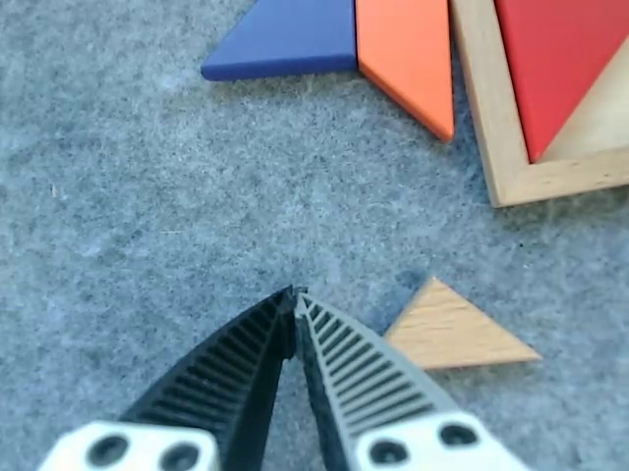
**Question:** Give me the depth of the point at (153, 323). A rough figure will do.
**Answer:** 0.13 m.

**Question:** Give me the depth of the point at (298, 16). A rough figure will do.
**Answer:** 0.13 m.

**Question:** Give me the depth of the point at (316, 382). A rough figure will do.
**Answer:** 0.10 m.

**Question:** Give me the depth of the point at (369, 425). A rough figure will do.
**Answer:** 0.08 m.

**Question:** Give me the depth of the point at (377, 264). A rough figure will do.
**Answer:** 0.13 m.

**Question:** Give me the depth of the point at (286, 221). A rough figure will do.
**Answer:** 0.13 m.

